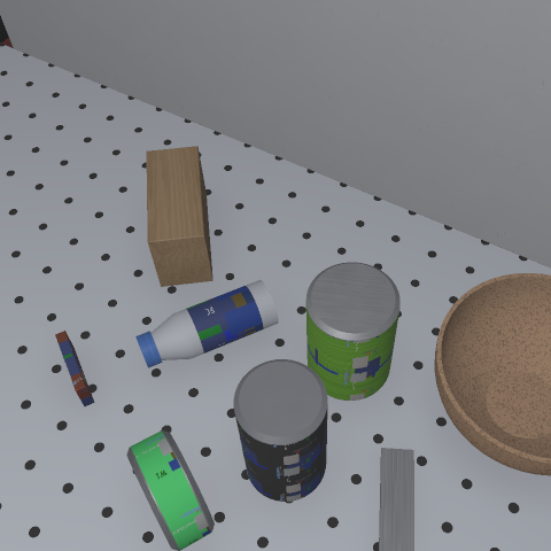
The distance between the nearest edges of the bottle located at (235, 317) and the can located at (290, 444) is 86 mm.
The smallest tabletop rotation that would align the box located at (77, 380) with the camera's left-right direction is 65°.
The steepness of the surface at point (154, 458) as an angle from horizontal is 14°.
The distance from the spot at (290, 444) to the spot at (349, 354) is 102 mm.
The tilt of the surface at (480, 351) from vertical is 50°.
